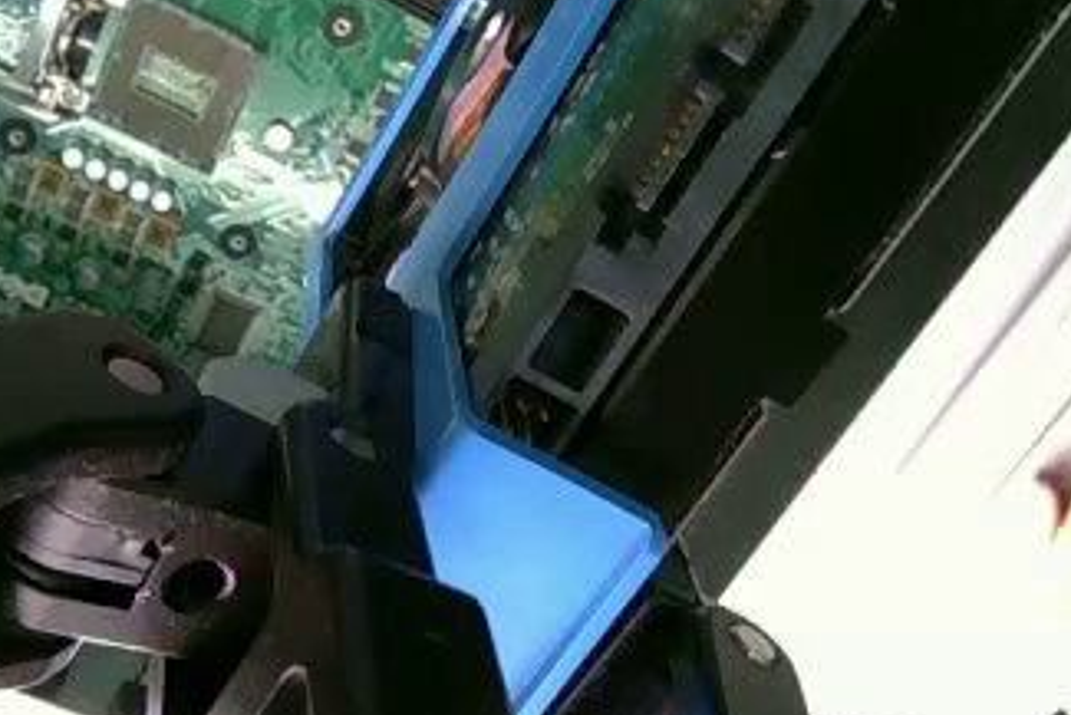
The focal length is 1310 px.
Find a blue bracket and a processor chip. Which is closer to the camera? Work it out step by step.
Blue bracket: pixel (525, 535), depth ≈ 12.9 cm
Processor chip: pixel (176, 84), depth ≈ 39.4 cm
Comparison: 12.9 < 39.4
Answer: blue bracket
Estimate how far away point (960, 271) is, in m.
0.27
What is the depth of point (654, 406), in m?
0.14
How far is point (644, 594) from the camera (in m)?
0.14
